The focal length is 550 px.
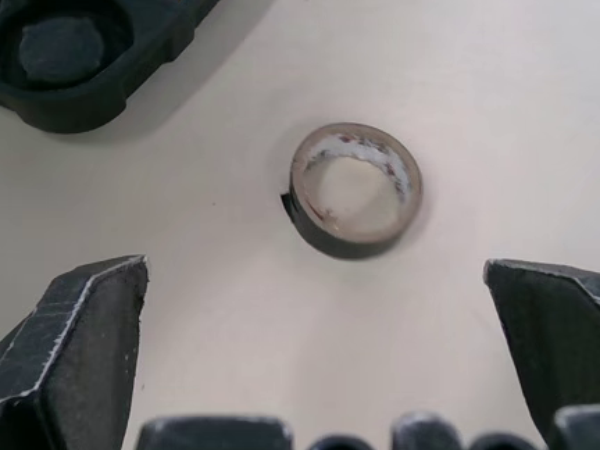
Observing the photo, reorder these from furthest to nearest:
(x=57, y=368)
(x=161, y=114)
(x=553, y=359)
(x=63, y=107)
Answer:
(x=161, y=114) → (x=63, y=107) → (x=553, y=359) → (x=57, y=368)

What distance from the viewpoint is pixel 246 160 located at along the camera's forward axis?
9.06 inches

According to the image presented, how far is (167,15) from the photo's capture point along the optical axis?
0.225m

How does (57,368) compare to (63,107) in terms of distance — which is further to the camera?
(63,107)

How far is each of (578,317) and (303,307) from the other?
13.6 centimetres

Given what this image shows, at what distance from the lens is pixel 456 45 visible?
10.49 inches

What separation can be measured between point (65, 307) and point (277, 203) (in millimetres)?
157

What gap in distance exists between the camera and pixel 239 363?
19.6 cm

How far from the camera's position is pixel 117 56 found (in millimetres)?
223

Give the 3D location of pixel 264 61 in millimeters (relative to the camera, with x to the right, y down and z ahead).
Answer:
(-16, -73, 252)

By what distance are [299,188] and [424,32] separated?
0.109m

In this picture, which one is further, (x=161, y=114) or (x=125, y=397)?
(x=161, y=114)

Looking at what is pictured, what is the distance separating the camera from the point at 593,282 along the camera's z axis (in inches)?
3.04

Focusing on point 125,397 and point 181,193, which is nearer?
point 125,397

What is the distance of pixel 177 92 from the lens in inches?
9.46

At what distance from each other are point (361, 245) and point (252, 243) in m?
0.043

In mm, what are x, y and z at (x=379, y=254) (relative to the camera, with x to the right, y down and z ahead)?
(31, 12, 218)

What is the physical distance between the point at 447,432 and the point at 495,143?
0.690 feet

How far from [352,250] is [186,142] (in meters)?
0.082

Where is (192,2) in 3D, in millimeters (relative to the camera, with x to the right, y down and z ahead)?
(-44, -92, 231)

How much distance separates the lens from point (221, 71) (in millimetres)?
247

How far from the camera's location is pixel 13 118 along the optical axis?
228 millimetres

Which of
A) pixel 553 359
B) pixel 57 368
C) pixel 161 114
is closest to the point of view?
pixel 57 368
